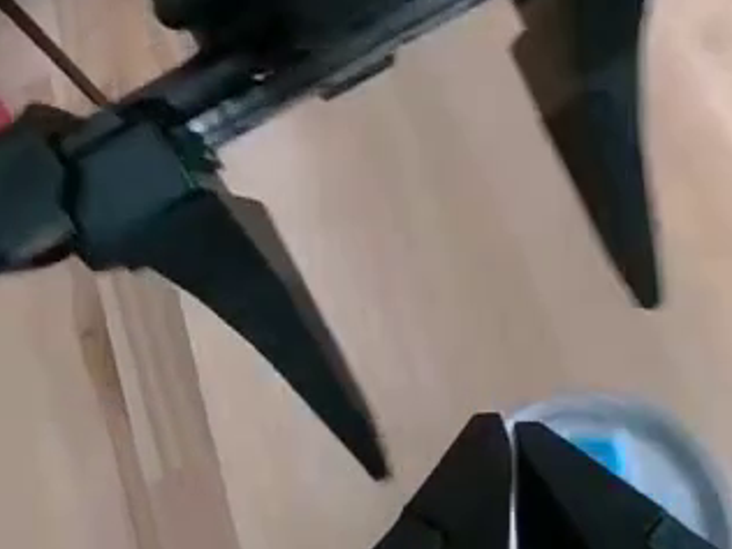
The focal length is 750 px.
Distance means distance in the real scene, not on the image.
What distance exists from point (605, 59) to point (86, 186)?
106 millimetres

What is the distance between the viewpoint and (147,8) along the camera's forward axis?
459 millimetres

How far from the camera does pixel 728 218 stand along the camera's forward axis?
322 millimetres

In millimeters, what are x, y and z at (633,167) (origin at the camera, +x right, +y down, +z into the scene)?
(59, -23, 160)

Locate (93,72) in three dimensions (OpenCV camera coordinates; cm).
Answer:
(-15.2, -11.3, 45.0)

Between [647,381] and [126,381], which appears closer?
[647,381]

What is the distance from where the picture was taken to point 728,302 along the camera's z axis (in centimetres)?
30.8

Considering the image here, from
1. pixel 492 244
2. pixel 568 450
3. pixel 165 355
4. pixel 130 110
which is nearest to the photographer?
pixel 568 450

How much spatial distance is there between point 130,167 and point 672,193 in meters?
0.26

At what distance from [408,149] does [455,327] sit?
0.08m

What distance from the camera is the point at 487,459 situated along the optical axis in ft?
0.28

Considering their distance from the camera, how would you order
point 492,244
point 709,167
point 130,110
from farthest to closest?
1. point 709,167
2. point 492,244
3. point 130,110

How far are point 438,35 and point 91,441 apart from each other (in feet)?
0.81

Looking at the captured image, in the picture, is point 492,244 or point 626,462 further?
point 492,244

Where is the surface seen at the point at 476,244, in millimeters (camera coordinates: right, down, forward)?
(45, -12, 302)

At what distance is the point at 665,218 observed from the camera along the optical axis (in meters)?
0.33

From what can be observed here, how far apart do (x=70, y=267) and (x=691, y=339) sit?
1.005 feet

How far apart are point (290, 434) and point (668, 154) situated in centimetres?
21.3

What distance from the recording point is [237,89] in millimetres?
162

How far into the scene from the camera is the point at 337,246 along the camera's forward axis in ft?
1.04

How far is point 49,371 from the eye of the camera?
38.3 centimetres

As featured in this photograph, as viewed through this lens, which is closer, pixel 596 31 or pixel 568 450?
pixel 568 450

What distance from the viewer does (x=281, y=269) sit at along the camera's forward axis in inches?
6.47
